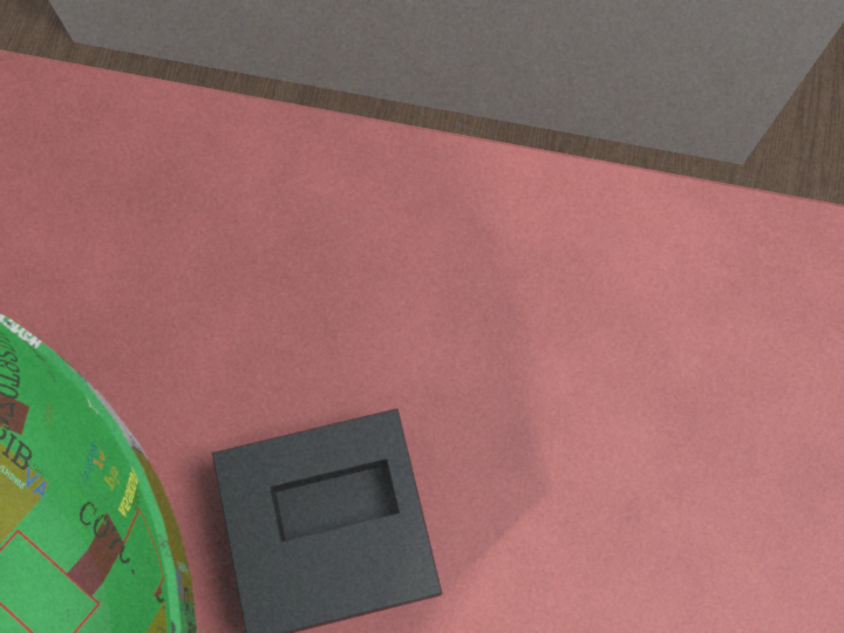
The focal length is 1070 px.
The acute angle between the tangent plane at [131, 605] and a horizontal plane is 42 degrees.
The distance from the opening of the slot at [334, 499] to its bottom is 1.6 cm.
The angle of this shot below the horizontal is 74 degrees.
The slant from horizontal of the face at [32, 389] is 60 degrees.
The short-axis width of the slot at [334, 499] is 1.9 cm.
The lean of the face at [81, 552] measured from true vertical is 89 degrees.
